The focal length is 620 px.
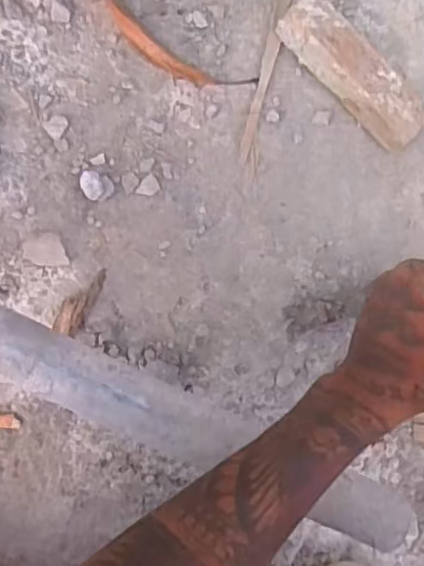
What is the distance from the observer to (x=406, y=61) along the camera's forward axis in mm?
612

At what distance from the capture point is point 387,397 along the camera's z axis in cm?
36.1

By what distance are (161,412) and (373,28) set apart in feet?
1.411

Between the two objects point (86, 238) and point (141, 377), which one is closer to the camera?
point (141, 377)

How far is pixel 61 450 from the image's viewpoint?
0.554m

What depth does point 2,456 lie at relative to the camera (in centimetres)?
54.7

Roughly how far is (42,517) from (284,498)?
0.303 meters

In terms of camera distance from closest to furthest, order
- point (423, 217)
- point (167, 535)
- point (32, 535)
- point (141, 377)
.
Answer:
point (167, 535) < point (141, 377) < point (32, 535) < point (423, 217)

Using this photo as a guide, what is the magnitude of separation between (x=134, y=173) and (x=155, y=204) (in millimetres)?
33

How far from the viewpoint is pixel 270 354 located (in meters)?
0.581

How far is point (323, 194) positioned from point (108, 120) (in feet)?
0.704

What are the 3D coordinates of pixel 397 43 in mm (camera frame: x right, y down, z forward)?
(182, -236, 611)

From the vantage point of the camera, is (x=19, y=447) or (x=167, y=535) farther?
(x=19, y=447)

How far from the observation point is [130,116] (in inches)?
22.55

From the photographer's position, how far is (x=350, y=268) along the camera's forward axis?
1.960ft

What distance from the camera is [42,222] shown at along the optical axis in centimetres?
55.9

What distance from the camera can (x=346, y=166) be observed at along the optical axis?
1.981 ft

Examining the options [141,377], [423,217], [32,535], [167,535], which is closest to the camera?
[167,535]

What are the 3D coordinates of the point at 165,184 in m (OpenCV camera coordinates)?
(-0.043, -0.091, 0.574)

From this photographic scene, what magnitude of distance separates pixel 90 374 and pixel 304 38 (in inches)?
14.12

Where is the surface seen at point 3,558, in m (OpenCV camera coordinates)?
(-0.185, 0.245, 0.545)

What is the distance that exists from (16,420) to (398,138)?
0.434 metres
